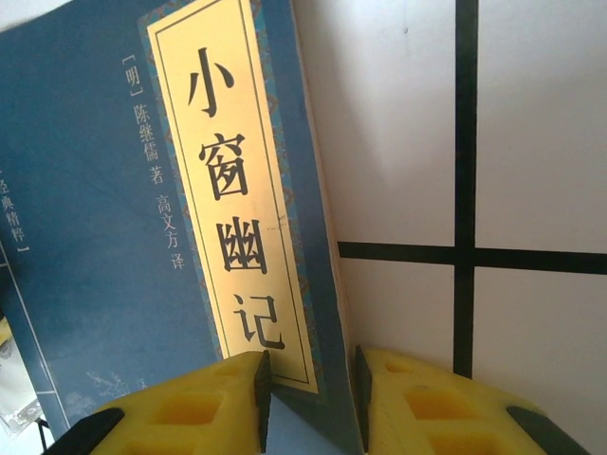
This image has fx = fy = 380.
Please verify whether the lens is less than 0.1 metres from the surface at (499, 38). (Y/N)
Y
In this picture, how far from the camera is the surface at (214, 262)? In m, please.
0.093 metres
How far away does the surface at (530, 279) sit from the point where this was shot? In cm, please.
7.3 centimetres
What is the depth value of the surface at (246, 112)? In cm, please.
8.1 centimetres
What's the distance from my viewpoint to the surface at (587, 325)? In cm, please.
7.0 centimetres
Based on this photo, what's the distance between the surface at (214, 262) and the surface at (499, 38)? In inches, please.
3.0 inches
